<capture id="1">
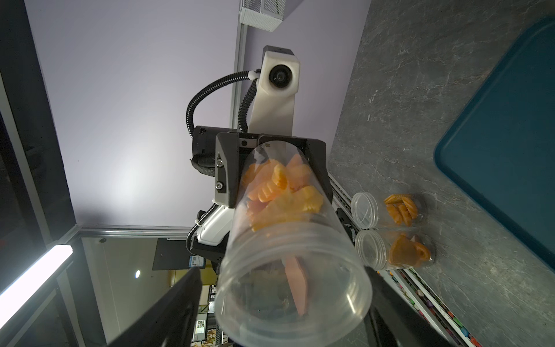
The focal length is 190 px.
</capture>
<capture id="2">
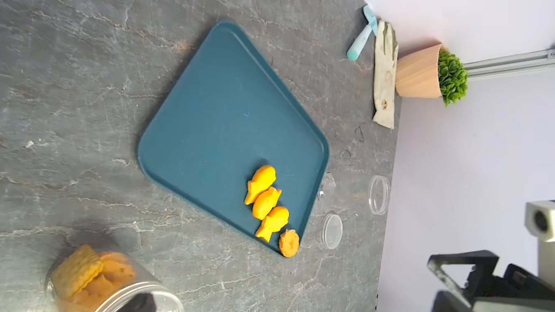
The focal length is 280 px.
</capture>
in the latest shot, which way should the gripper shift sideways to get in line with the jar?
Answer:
left
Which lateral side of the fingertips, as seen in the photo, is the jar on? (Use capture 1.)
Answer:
right
